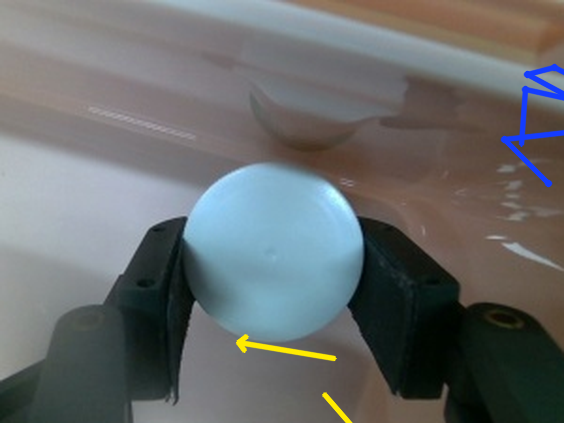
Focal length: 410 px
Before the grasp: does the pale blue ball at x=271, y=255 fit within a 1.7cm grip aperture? no
